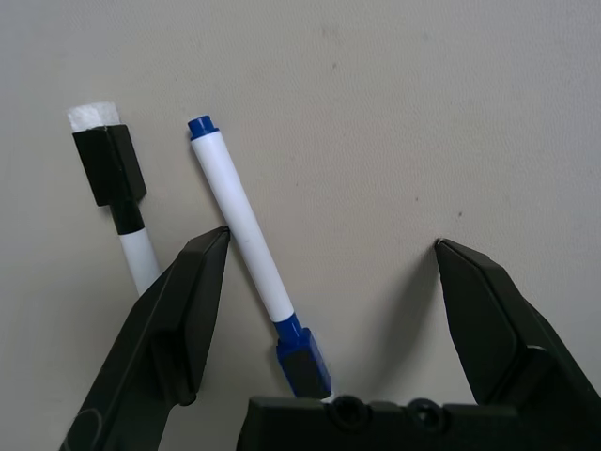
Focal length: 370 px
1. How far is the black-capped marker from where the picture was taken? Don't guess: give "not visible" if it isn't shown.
0.143 m, roughly.
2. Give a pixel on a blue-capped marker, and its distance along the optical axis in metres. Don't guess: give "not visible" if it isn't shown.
(x=252, y=250), 0.149 m
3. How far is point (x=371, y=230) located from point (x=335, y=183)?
Estimated: 0.025 m.
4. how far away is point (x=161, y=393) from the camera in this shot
Estimated at 0.082 m.
